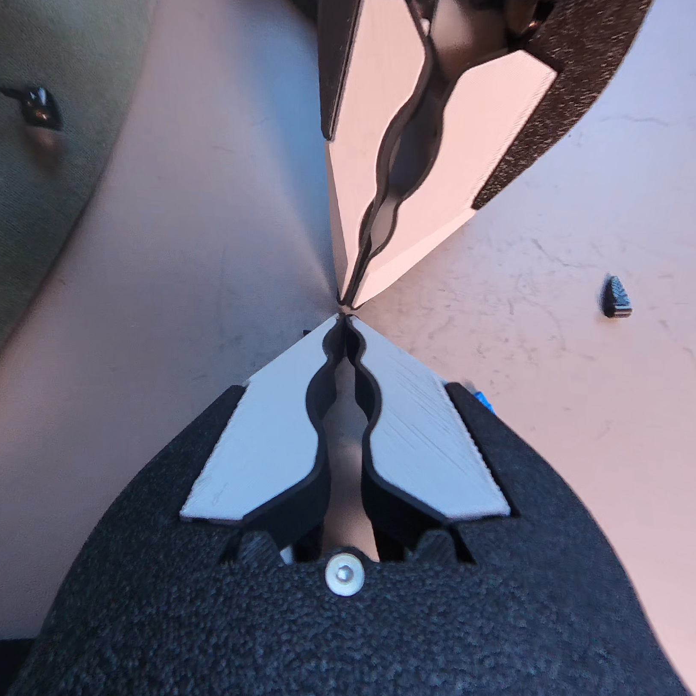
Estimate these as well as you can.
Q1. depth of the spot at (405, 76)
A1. 11.1 centimetres.

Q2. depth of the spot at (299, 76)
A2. 18.8 centimetres.

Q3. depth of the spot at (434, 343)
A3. 16.4 centimetres.

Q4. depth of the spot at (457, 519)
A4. 6.3 centimetres.

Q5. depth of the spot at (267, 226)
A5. 16.9 centimetres.

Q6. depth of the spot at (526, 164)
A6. 11.2 centimetres.

